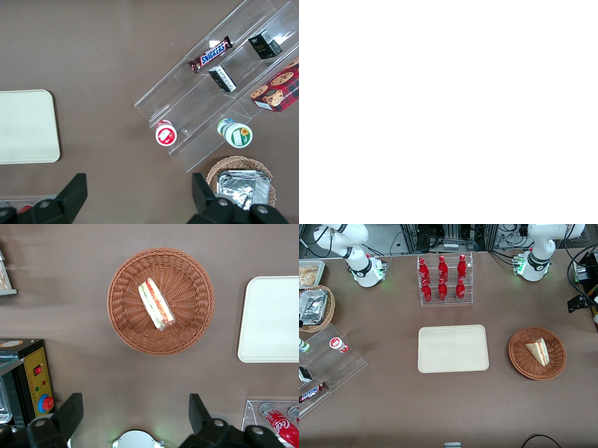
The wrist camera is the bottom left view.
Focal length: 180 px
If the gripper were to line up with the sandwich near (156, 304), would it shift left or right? right
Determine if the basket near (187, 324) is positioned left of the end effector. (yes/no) No
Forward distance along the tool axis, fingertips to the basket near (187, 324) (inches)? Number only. 15.7
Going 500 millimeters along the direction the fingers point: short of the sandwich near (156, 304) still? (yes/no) No
